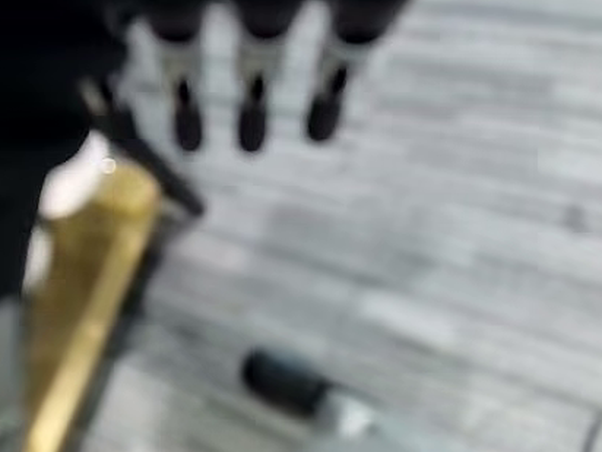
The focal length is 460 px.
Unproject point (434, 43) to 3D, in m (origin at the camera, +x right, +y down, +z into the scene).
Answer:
(0.197, -0.275, 0.742)

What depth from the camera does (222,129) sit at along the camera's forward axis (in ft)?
2.498

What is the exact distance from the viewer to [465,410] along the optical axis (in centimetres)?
59.4

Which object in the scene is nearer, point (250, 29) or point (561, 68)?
point (250, 29)

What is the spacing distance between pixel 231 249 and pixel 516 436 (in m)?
0.426

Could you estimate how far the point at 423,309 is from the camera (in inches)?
24.98

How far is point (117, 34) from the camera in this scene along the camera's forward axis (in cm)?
7.4

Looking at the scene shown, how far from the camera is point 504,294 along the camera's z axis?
0.627 m

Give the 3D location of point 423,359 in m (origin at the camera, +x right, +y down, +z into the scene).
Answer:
(0.152, 0.169, 0.617)

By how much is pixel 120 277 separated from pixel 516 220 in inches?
20.71

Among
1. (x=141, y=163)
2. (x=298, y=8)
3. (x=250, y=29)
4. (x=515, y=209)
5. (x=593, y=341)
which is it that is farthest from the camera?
(x=515, y=209)

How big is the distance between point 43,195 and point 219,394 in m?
0.601

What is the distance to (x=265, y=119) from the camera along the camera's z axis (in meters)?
0.178

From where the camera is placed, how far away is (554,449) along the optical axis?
573 millimetres

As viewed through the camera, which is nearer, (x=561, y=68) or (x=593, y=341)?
(x=593, y=341)

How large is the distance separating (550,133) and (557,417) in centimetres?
35.8

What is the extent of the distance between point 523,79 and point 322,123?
2.081 feet

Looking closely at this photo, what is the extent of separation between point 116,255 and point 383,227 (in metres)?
0.373

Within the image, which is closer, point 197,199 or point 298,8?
point 298,8

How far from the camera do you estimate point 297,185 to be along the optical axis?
711 millimetres

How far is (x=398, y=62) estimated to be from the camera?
742 millimetres

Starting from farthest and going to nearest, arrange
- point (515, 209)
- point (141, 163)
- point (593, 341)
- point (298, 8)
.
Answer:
point (515, 209) > point (593, 341) > point (141, 163) > point (298, 8)

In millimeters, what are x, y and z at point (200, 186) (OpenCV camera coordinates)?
(-163, -65, 737)
